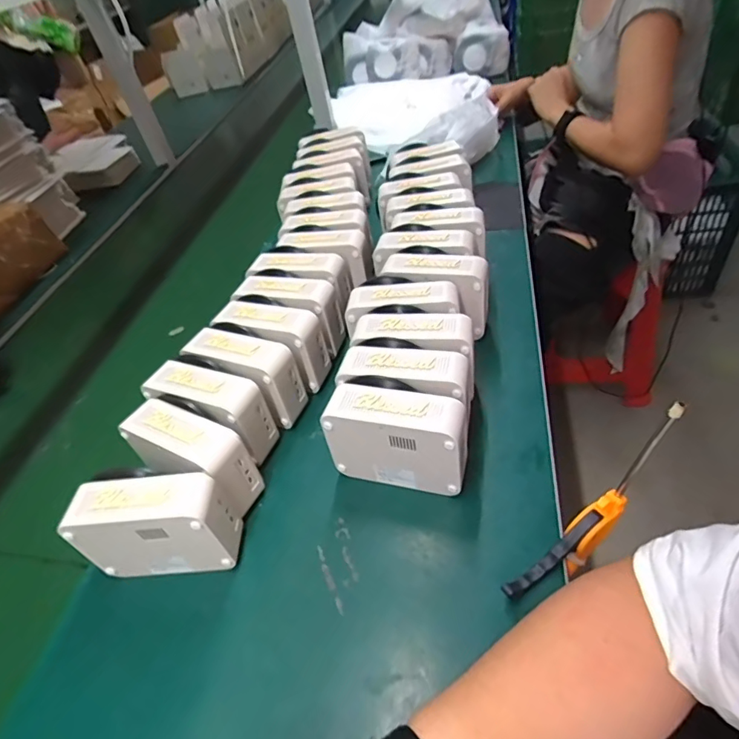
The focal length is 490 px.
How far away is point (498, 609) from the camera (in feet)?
1.285

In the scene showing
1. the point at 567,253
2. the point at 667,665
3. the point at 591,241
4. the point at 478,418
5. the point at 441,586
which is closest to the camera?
the point at 667,665

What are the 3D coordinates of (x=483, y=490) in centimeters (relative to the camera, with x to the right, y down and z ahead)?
(11.1, 11.8, 47.4)

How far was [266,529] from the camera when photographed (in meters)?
0.470

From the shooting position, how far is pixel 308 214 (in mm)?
700

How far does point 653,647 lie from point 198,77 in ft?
6.383

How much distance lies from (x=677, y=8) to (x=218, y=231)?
0.855 meters

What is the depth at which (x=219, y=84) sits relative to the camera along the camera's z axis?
5.381 ft

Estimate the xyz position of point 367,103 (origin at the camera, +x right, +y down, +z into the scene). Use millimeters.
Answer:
(-4, -655, 1195)

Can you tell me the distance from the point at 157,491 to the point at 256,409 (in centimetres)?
12.1

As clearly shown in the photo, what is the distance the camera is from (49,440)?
61.8 cm

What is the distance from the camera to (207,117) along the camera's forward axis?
5.733 feet

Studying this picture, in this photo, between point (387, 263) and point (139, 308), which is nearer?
point (387, 263)

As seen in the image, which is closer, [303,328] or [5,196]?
[303,328]

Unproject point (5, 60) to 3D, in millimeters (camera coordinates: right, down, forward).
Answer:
(-1077, -916, 1436)

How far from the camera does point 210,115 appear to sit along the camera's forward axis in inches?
68.40

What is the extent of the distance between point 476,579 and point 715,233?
4.697 ft

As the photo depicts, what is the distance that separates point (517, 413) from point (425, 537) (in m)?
0.172

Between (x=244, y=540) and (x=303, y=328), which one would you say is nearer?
(x=244, y=540)

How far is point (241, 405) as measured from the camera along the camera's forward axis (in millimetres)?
470

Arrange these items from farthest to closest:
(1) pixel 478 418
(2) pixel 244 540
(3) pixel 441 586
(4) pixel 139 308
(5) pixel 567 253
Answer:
(5) pixel 567 253 → (4) pixel 139 308 → (1) pixel 478 418 → (2) pixel 244 540 → (3) pixel 441 586

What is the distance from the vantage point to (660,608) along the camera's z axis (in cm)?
30.5

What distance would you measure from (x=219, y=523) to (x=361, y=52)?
1.264 m
